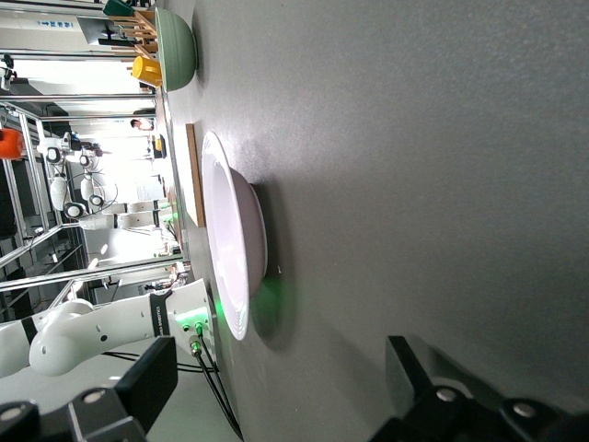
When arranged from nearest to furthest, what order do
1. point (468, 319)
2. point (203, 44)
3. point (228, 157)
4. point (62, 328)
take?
1. point (468, 319)
2. point (228, 157)
3. point (203, 44)
4. point (62, 328)

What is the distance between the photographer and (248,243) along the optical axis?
29.7cm

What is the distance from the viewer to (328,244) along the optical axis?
8.52 inches

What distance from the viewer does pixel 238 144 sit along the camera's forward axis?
39.9 centimetres

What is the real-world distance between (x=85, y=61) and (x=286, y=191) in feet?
7.207

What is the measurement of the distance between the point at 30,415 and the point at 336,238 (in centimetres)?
15.0

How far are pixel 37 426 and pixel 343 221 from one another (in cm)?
14.8

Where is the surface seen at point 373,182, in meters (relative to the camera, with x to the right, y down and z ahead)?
(0.035, -0.018, 0.163)

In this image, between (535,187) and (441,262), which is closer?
(535,187)

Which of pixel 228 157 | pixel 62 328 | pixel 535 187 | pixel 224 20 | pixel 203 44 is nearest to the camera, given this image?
pixel 535 187

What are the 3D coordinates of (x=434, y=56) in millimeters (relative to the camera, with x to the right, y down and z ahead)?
(46, -56, 119)

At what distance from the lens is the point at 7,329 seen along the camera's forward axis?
2.587 feet

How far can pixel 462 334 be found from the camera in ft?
0.407

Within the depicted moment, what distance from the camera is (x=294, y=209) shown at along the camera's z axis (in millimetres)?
261

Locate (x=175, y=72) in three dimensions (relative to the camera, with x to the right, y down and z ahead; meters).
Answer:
(-0.202, -0.248, 0.586)

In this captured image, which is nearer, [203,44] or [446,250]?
[446,250]

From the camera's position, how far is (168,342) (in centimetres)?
14.6

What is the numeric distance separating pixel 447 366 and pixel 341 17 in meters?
0.159

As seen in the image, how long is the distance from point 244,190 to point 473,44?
0.236m

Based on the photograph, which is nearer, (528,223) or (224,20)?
(528,223)

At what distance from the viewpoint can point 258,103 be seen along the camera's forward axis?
0.311 metres

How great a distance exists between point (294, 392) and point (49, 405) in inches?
31.05

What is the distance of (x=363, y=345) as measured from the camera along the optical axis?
0.191 metres
